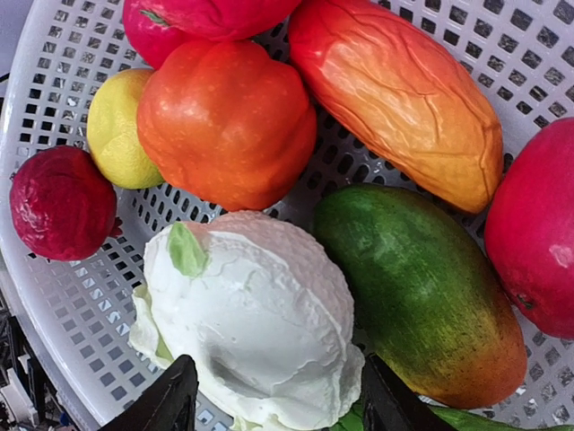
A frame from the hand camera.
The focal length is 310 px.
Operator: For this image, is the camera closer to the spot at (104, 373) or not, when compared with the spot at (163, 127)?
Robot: No.
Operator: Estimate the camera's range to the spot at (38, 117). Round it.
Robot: Around 15 cm.
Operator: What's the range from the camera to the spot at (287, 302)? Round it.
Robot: Around 8 cm.
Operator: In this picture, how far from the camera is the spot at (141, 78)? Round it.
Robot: Around 14 cm.
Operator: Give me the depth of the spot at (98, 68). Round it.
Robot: Around 16 cm.
